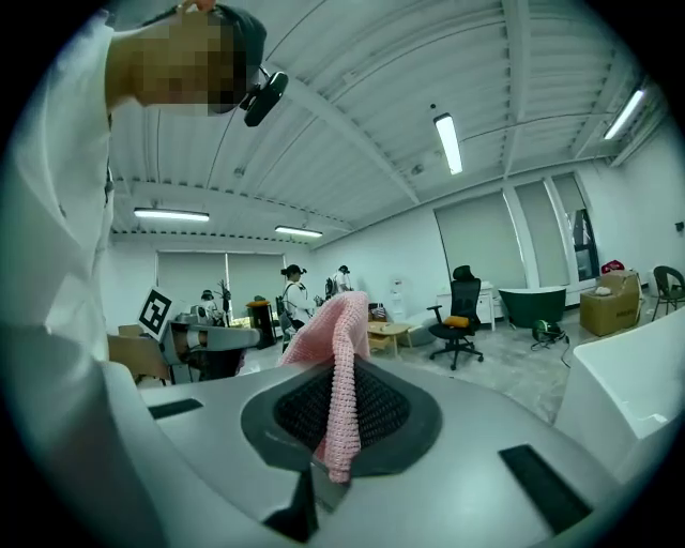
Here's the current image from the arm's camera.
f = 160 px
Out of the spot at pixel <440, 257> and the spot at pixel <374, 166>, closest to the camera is the spot at pixel <374, 166>.
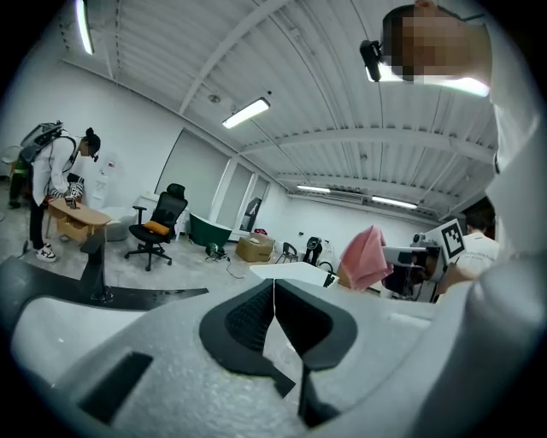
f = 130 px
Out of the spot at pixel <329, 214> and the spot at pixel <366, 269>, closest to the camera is the spot at pixel <366, 269>.
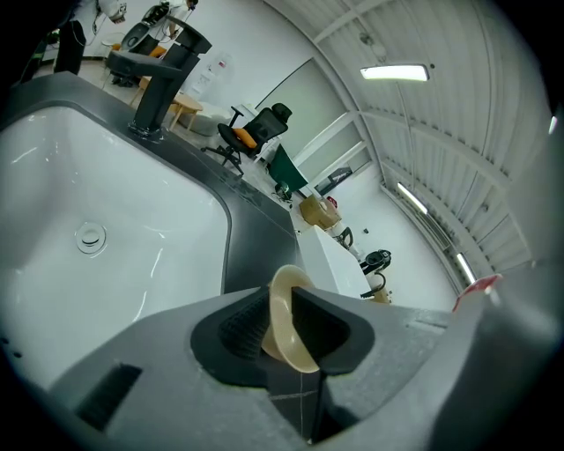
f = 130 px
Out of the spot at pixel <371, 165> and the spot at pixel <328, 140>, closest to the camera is the spot at pixel <328, 140>.
